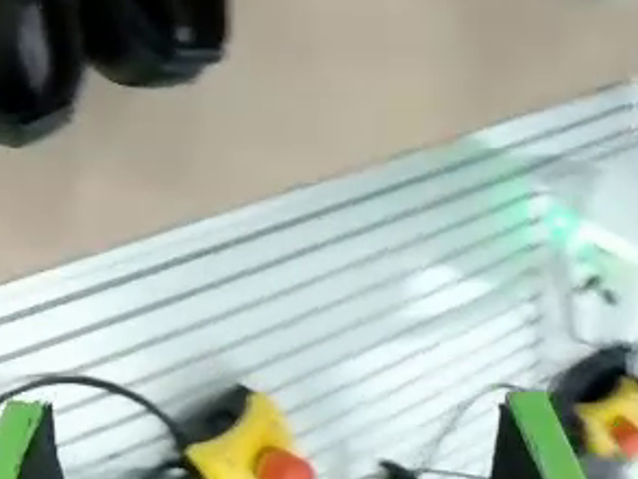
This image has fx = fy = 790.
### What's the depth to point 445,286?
about 0.769m

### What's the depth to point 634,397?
about 0.899m

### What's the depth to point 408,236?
about 0.726m

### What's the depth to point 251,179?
about 0.460m

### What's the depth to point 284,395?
about 0.699m

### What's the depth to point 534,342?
about 0.868m

